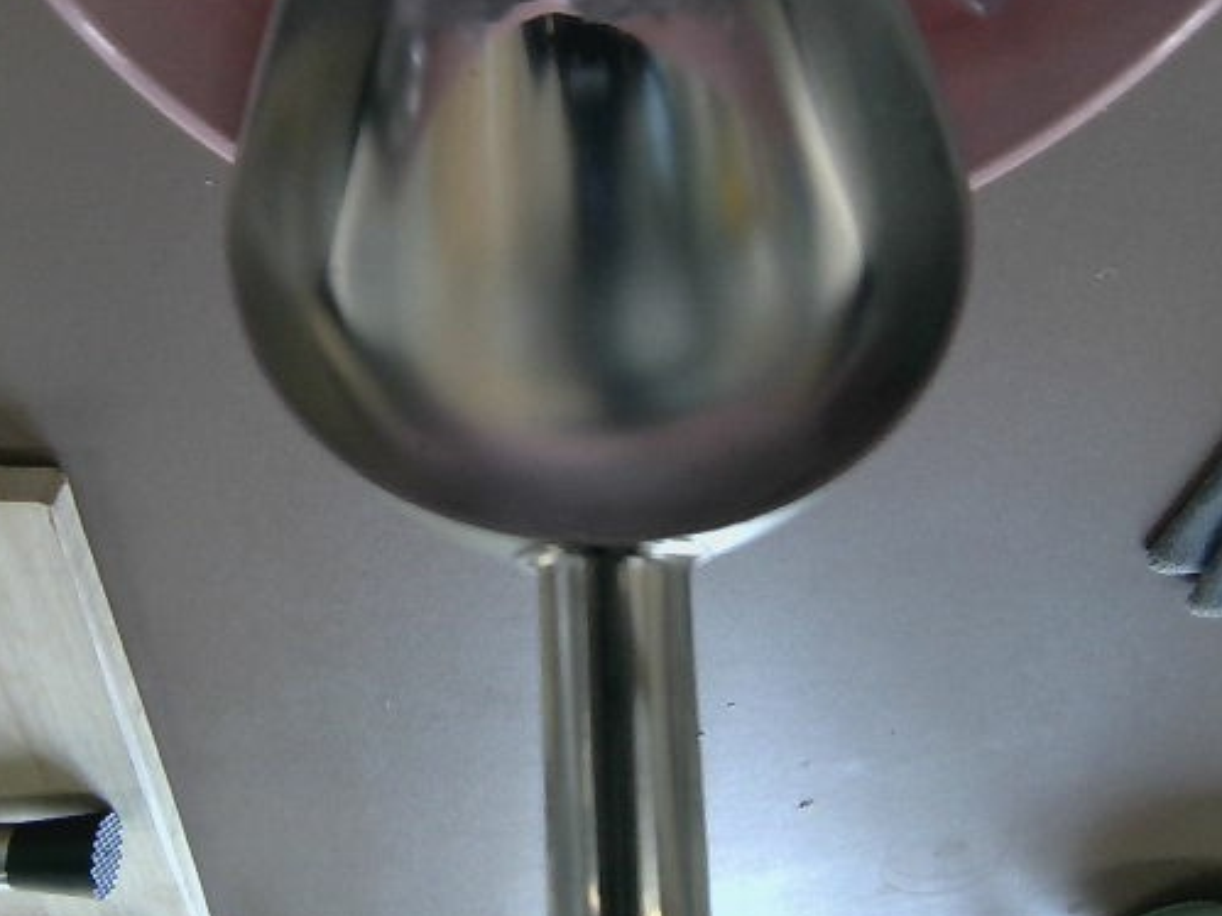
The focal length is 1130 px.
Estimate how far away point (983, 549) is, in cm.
39.0
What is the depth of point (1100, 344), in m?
0.333
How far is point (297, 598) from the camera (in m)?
0.395
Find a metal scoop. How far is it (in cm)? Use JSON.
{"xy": [598, 216], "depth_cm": 13.0}
